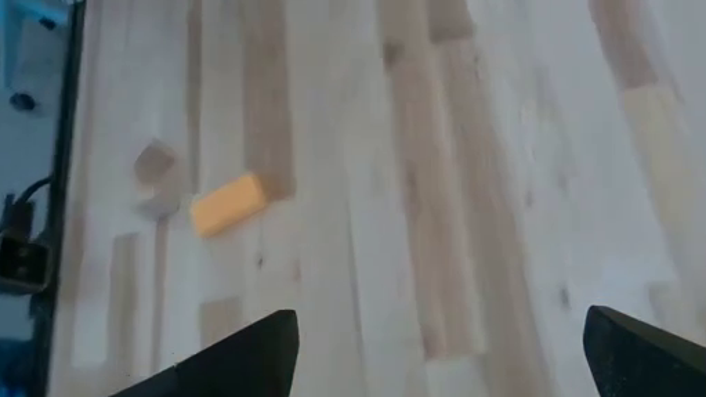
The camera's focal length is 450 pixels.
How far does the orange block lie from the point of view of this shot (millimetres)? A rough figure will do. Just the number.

365

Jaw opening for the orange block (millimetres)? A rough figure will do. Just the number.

32

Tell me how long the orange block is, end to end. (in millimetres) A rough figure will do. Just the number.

64

